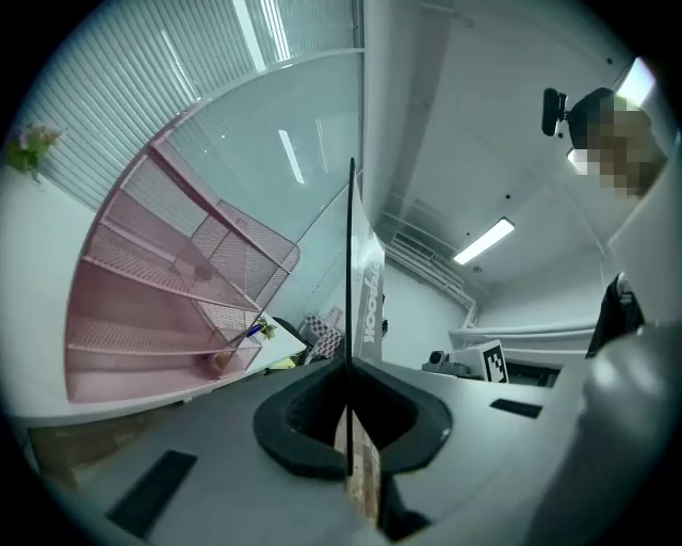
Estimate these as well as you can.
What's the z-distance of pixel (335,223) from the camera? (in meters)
1.714 m

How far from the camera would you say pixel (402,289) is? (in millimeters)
3215 mm

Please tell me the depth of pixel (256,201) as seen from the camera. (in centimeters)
75.0 cm

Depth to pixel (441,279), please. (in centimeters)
288.1 cm

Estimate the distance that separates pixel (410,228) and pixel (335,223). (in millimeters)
2045 mm

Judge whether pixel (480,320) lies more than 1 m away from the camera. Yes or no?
Yes

